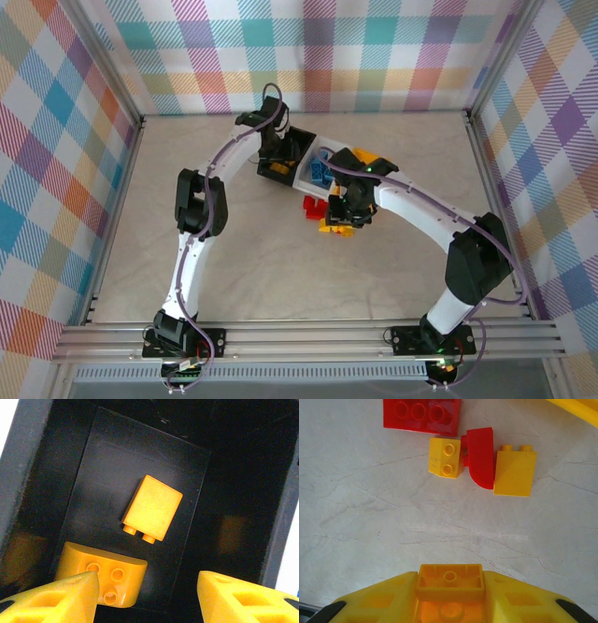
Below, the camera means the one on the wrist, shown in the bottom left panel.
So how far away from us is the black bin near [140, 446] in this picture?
13.8 cm.

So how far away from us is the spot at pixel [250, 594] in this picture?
7.0 cm.

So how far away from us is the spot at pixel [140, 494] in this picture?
12.9 cm.

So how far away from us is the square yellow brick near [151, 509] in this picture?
13.1 cm.

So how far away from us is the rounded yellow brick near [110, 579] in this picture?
12.0 cm.

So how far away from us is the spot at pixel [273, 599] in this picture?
6.2 cm.

